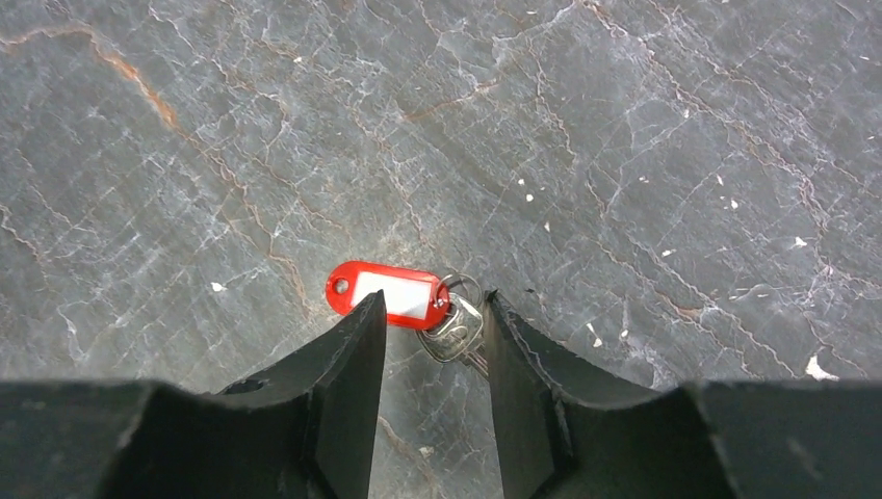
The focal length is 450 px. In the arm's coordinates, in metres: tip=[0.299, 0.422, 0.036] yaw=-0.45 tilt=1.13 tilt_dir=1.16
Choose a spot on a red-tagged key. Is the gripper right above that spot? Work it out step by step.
Red-tagged key: pixel (414, 290)
Where the gripper would land: (438, 308)
Offset right in the picture ~ -0.009 m
Offset up in the picture ~ 0.007 m
Picture right, in the arm's axes = (cos(yaw), sin(yaw)) = (cos(-0.45), sin(-0.45)) = (0.900, -0.435)
Picture up, in the arm's axes = (-sin(yaw), cos(yaw)) = (0.435, 0.900)
Move = offset right * picture right + offset up * picture up = -0.009 * (0.900, -0.435) + 0.007 * (0.435, 0.900) = (-0.005, 0.010) m
New position = tip + move = (0.299, 0.422) + (-0.005, 0.010) = (0.294, 0.432) m
Length of the move = sqrt((-0.005)**2 + 0.010**2) = 0.011 m
Lined up (within 0.02 m)? 0.011 < 0.02, so yes
